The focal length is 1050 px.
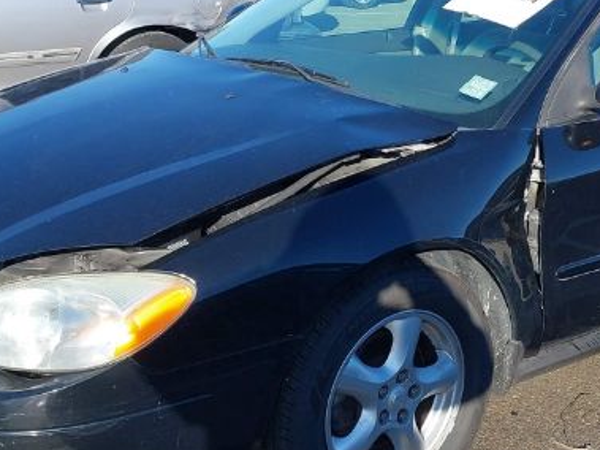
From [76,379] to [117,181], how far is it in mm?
590

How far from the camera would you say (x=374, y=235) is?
264 cm

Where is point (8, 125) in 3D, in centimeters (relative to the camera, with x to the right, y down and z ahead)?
(-87, -30, 323)

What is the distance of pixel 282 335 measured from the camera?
2519 mm

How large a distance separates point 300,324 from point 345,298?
0.49 feet

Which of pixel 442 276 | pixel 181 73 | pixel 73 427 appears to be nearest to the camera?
pixel 73 427

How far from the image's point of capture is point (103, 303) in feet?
7.83

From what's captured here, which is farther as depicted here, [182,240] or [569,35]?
[569,35]

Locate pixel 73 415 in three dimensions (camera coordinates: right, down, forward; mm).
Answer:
(-486, 411, 2322)

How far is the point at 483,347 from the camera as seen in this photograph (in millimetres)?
2932

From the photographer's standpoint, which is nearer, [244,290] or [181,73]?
[244,290]

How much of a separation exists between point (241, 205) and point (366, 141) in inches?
17.2

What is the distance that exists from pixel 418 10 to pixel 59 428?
2.05 metres

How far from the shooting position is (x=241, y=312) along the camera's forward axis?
2.46 metres

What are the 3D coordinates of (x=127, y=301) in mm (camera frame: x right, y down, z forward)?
(-382, 171, 2386)

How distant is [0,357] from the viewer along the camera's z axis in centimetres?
239

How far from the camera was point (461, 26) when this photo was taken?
136 inches

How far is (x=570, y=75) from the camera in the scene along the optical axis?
10.1 ft

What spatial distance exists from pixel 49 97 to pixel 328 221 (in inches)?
51.3

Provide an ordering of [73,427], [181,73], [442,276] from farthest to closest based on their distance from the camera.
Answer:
1. [181,73]
2. [442,276]
3. [73,427]

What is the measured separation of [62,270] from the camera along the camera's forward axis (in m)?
2.49

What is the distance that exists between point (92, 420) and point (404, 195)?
96 cm

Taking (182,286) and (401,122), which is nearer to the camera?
(182,286)
